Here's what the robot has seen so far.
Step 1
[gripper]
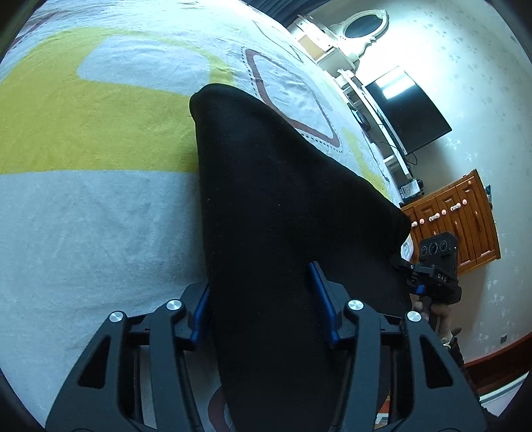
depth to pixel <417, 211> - 1149 millimeters
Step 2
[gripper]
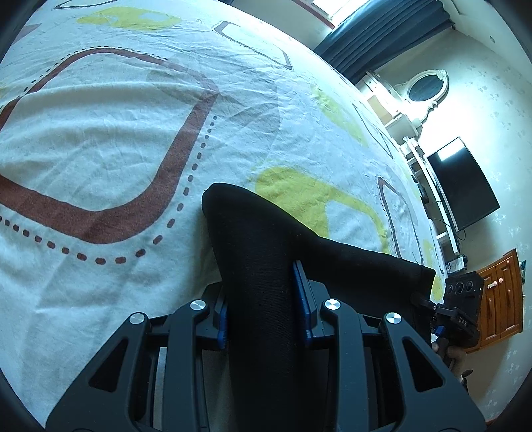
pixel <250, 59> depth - 305 millimeters
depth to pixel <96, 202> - 87 millimeters
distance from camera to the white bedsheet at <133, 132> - 118 millimeters
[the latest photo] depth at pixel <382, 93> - 1880 millimeters
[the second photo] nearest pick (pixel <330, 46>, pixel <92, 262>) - pixel <92, 262>
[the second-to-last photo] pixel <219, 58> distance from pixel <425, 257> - 414 millimeters
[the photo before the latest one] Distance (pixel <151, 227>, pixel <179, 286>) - 33 millimeters
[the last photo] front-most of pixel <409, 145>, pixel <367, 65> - pixel <409, 145>
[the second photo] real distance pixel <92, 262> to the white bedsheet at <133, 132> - 95 millimeters
